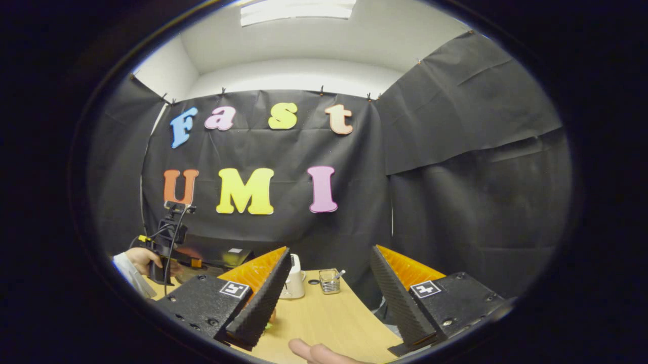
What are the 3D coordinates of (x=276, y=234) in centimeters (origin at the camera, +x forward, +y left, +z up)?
(87.7, 28.7, -32.5)

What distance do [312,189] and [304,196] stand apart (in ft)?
0.229

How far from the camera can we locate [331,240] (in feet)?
3.110

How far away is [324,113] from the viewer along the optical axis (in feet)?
3.608

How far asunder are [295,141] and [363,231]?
79.6cm

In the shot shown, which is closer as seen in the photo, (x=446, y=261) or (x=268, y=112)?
(x=446, y=261)

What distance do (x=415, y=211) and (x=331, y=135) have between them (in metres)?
0.765

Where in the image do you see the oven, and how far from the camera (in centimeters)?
[217,255], 51.1 centimeters

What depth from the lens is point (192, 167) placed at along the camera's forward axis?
0.809 m

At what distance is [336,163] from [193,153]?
39.36 inches

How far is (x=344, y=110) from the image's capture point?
3.664 ft

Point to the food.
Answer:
(269, 319)

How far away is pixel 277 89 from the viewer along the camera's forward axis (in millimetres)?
1089

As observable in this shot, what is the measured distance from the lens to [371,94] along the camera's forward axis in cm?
121.3

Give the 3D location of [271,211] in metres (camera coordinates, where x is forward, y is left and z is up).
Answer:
(0.912, 0.318, -0.174)

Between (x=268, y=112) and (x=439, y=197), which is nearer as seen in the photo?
(x=439, y=197)

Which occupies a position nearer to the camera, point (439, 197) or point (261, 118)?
point (439, 197)

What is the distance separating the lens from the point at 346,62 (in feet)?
4.322

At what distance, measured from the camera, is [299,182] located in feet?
3.221
